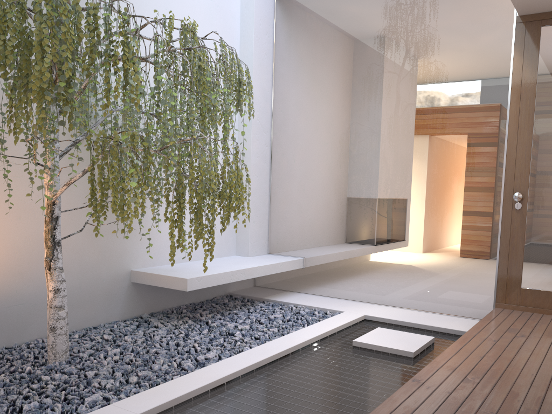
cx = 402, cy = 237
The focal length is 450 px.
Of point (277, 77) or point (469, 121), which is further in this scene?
point (277, 77)

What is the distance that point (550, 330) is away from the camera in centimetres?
333

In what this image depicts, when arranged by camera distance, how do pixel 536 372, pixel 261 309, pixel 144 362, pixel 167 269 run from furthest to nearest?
1. pixel 261 309
2. pixel 167 269
3. pixel 144 362
4. pixel 536 372

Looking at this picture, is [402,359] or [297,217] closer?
[402,359]

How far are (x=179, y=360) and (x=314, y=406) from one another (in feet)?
3.62

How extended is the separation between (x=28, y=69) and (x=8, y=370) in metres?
1.87

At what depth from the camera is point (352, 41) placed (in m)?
4.44

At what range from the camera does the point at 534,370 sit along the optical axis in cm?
254

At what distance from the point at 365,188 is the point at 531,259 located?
5.73 ft

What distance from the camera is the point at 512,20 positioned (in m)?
3.78

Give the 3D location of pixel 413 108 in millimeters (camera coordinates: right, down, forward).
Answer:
(71, -1199, 4211)

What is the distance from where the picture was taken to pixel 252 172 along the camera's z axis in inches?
187

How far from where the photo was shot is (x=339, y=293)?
4.69 metres

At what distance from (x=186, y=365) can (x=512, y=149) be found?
2.92m

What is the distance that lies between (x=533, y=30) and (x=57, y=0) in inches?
125

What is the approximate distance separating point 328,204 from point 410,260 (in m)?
1.08

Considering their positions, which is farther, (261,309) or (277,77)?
(277,77)

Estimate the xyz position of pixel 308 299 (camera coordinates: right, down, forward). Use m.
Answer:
(-0.95, 0.63, 4.61)

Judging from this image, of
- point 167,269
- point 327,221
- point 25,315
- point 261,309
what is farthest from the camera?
point 327,221

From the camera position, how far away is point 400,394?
217cm

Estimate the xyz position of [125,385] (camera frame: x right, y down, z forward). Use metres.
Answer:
(-1.58, 0.85, 2.60)

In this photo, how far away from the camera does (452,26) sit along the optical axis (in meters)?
4.01

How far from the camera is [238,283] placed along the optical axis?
4958 mm
